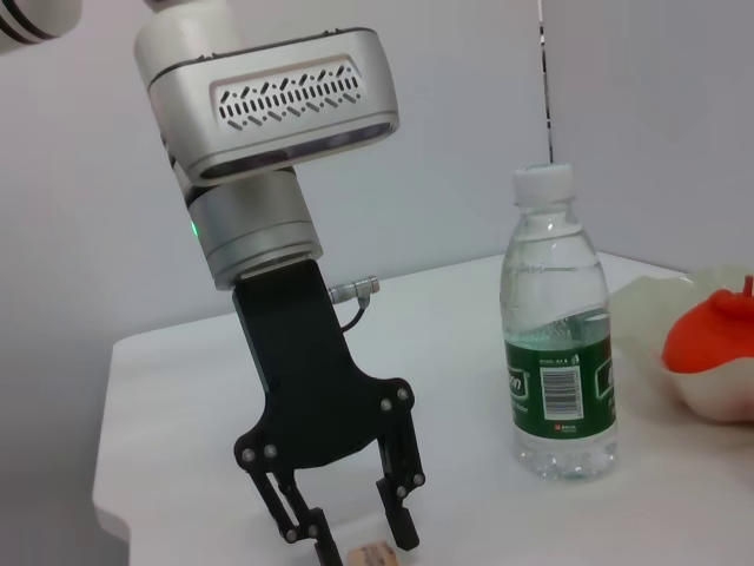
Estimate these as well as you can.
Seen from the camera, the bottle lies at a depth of 15.4 inches.
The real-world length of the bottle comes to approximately 6.9 inches.
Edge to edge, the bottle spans 2.3 inches.
